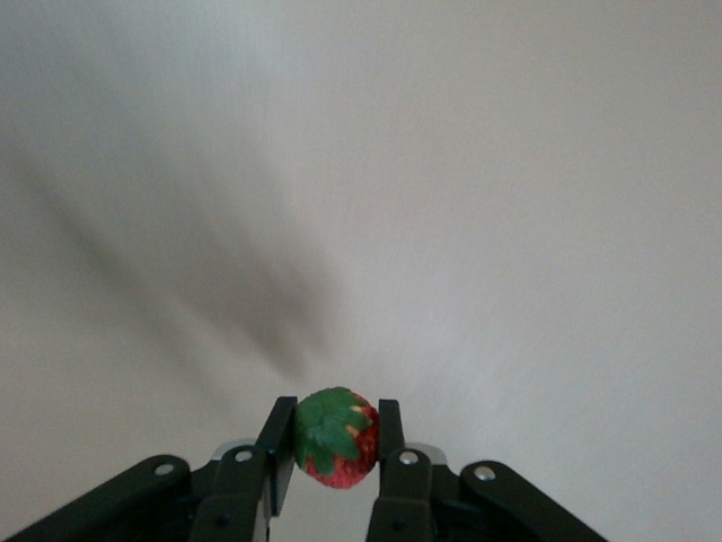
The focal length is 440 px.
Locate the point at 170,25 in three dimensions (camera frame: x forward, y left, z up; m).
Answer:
(0.182, 0.081, 0.105)

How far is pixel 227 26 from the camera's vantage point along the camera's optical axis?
0.608ft

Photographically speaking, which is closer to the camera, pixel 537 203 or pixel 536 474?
pixel 537 203

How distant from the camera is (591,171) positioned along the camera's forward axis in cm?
21.9

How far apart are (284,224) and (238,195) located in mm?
24

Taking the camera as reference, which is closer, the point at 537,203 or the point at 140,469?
the point at 140,469

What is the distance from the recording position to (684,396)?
24.8 centimetres

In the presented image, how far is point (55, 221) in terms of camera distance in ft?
0.61

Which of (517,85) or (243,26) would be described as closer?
(243,26)

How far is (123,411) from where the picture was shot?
20.3 cm

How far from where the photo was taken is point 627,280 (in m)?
0.23

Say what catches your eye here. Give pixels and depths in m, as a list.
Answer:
- strawberry (335,451): 0.129 m

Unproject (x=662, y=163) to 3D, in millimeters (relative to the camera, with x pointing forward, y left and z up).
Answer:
(224, -154, 58)

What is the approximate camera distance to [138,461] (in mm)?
207

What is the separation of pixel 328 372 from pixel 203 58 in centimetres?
15.2

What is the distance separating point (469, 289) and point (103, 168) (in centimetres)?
17.6

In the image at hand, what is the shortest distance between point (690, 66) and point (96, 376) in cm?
32.5

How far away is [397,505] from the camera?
0.09 m
